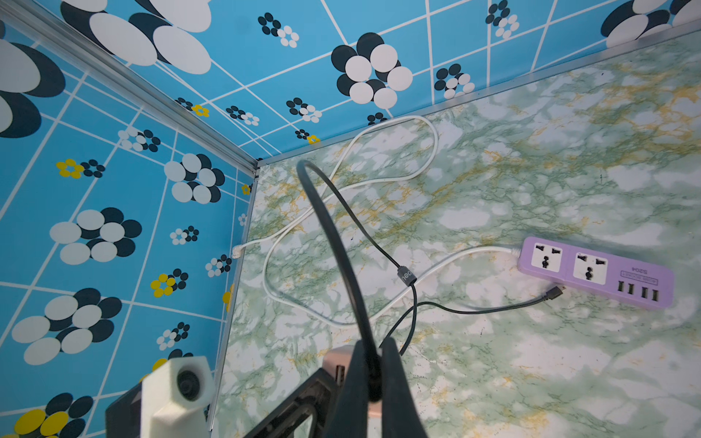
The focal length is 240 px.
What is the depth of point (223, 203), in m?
0.688
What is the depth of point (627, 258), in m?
0.316
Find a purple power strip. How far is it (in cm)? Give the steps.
Position in the image: (634, 281)
Edges: (592, 292), (603, 252)
Span in the image = √((603 − 592)² + (292 − 252)²) = 41 px
Real span ≈ 5.3 cm
Distance = focal length × real span ÷ span in the image = 240 × 5.3 ÷ 41 = 31.0 cm
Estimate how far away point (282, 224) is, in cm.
62.6
